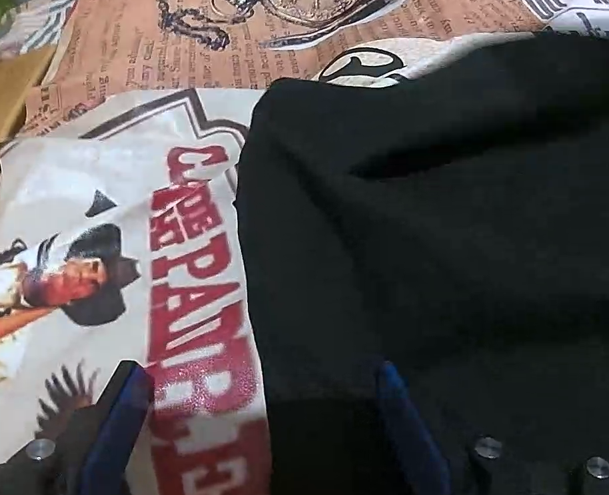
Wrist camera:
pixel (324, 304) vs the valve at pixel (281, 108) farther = not in this picture
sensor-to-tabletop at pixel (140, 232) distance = 19.2 cm
